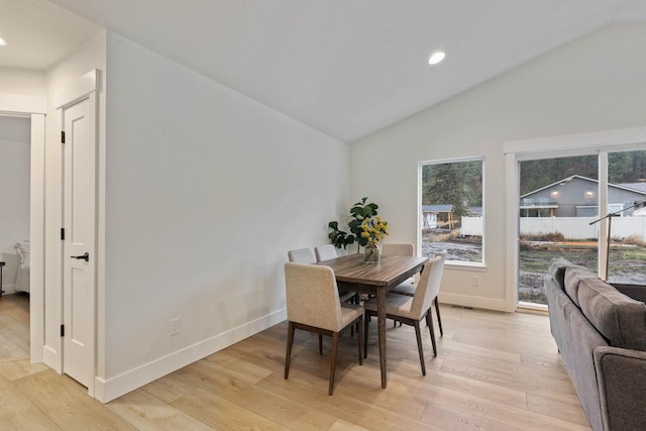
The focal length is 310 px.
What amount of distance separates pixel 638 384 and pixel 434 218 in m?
3.35

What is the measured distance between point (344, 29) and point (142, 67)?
62.3 inches

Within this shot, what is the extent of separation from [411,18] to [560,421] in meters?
3.06

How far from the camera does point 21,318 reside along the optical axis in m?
3.62

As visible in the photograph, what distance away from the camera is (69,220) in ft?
7.59

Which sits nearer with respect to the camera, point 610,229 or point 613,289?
point 613,289

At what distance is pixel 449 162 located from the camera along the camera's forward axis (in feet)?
14.4

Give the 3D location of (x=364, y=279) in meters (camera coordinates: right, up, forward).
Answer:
(0.31, -0.47, 2.27)

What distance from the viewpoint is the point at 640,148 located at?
342 cm

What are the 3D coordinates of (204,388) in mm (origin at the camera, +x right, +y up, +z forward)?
(-852, -1239, 2205)

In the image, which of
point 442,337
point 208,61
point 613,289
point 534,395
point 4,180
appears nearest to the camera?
point 613,289

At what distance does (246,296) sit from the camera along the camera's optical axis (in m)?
3.13

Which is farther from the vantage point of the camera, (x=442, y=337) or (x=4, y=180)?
(x=4, y=180)

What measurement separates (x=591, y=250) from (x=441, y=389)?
9.51 feet

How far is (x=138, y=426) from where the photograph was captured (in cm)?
180

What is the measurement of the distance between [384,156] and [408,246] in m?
1.63

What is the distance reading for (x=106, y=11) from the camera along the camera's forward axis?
1.88 meters

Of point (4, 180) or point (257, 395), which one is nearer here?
point (257, 395)

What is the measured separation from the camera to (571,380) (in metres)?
2.24

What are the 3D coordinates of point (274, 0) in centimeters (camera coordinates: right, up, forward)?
(-33, 145, 206)

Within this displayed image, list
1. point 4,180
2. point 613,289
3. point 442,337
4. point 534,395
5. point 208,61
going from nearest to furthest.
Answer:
1. point 613,289
2. point 534,395
3. point 208,61
4. point 442,337
5. point 4,180

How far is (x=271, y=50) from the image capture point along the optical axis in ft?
8.35

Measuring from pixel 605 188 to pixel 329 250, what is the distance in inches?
129
